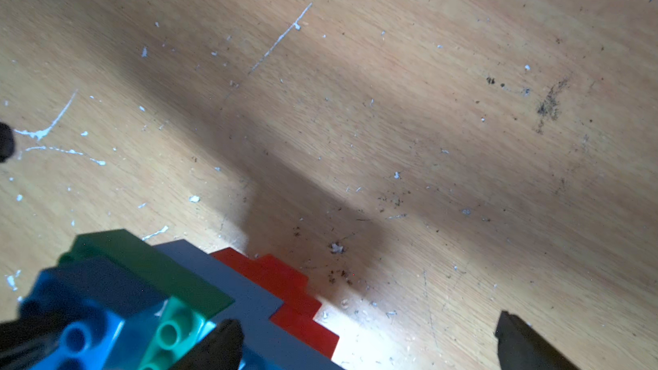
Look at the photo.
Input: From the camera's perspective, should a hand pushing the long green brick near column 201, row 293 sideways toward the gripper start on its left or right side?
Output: left
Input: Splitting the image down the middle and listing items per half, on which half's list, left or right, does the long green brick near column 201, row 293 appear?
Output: left
